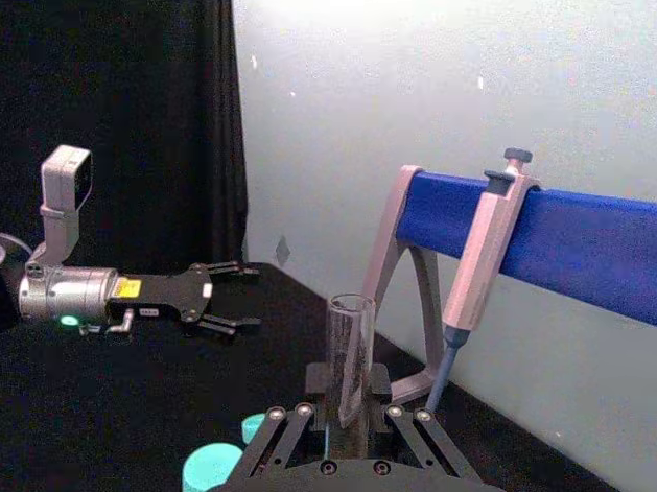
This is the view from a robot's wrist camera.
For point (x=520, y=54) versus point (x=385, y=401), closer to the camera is point (x=385, y=401).
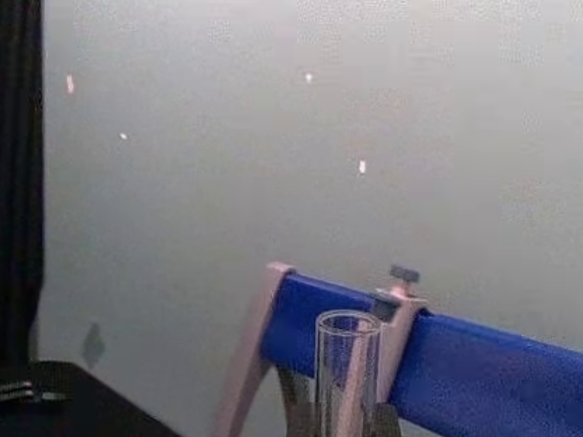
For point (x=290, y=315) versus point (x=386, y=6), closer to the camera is point (x=290, y=315).
